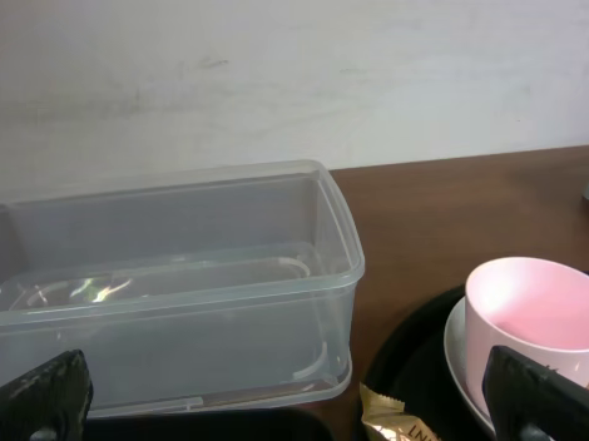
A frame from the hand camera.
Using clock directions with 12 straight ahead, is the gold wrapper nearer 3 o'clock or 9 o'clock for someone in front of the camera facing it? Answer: 9 o'clock
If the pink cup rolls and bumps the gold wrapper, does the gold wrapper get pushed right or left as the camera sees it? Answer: left
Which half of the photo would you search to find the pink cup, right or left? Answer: right
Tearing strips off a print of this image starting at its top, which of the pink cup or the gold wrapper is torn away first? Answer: the pink cup
